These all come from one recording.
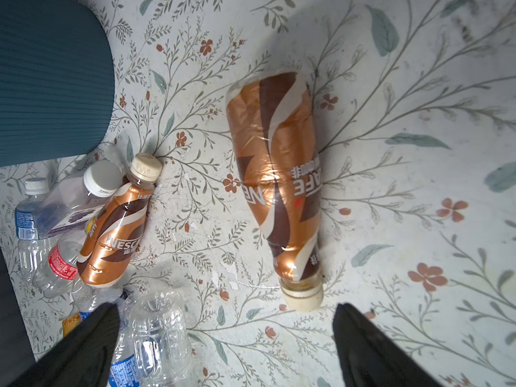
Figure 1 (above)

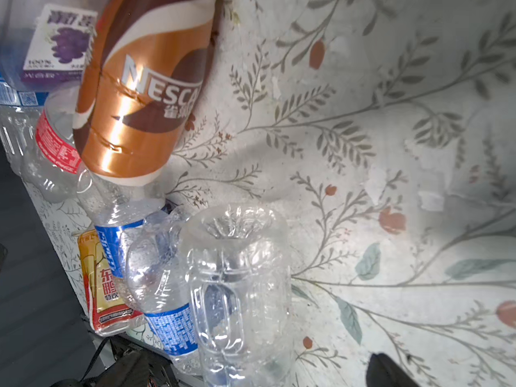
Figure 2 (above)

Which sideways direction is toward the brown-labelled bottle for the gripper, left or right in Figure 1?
left

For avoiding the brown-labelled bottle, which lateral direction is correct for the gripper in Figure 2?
right

